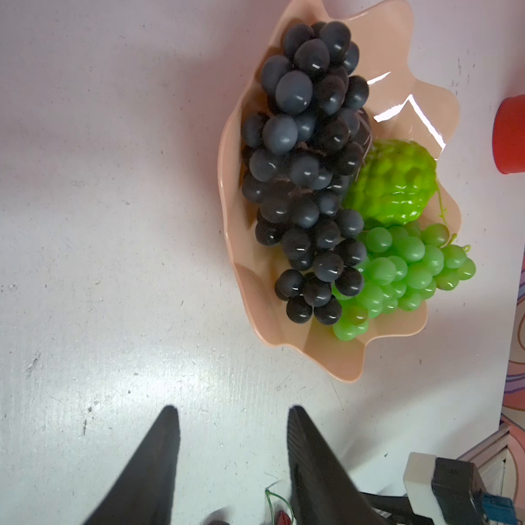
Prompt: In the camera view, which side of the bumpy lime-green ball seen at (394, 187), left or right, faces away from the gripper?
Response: Right.

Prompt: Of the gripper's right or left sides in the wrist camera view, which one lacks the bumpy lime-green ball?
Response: Left.

